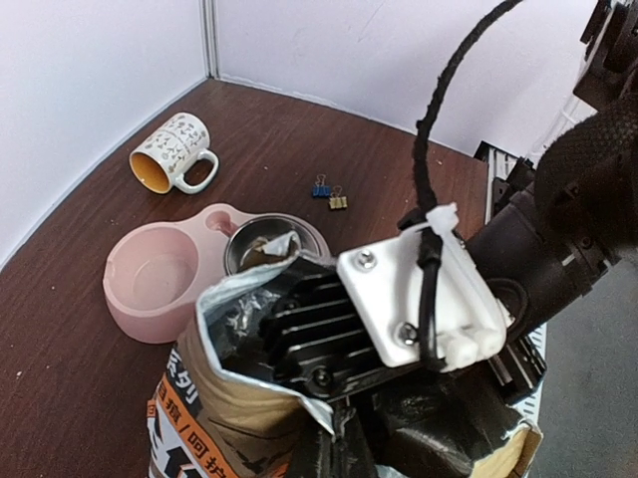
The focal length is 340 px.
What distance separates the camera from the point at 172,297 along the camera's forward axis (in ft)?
1.308

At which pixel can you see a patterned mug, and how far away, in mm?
(175, 148), 464 mm

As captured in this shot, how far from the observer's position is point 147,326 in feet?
1.123

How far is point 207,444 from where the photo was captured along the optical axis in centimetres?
9.3

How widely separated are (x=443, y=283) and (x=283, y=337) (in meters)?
0.049

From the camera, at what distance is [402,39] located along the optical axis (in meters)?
0.580

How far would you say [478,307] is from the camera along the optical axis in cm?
9.2

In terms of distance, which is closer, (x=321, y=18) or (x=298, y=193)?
(x=298, y=193)

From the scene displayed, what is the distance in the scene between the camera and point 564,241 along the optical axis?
0.111 metres

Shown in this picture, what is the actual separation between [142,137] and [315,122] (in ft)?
1.193

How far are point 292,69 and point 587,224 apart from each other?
2.541ft

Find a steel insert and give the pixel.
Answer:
(261, 243)

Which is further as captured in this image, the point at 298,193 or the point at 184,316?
the point at 298,193

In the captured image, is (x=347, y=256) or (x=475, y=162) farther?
(x=475, y=162)

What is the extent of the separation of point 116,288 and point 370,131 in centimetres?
54.4

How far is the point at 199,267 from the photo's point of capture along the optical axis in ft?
1.234

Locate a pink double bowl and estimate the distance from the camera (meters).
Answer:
(150, 299), 0.393 meters

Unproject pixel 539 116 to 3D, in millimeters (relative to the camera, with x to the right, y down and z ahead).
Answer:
(452, -285, 578)

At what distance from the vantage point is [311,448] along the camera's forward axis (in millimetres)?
69

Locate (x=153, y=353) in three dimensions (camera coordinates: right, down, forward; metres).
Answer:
(-0.212, 0.126, 0.357)
